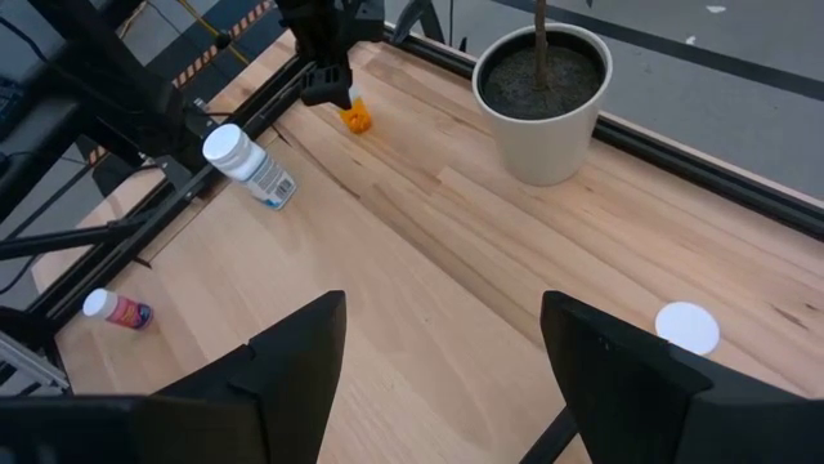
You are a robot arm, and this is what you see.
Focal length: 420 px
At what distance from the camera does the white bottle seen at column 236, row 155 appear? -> 362 millimetres
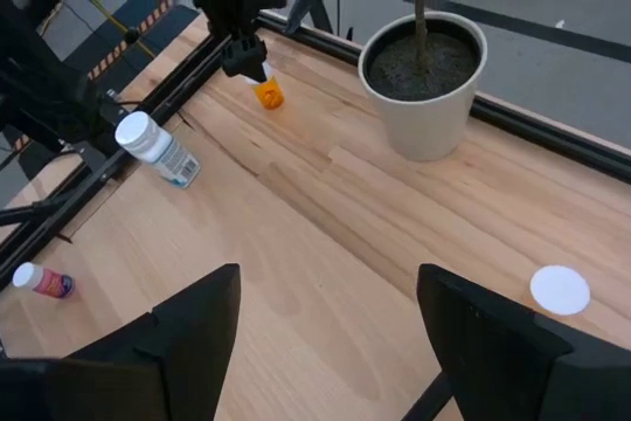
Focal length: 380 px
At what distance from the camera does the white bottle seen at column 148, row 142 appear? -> 367 millimetres
